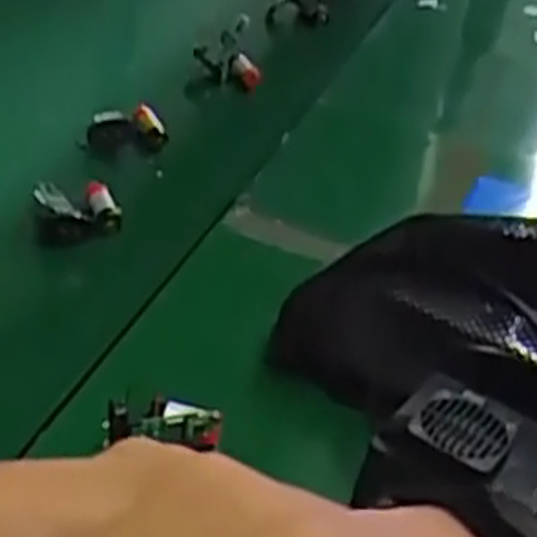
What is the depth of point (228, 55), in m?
0.825
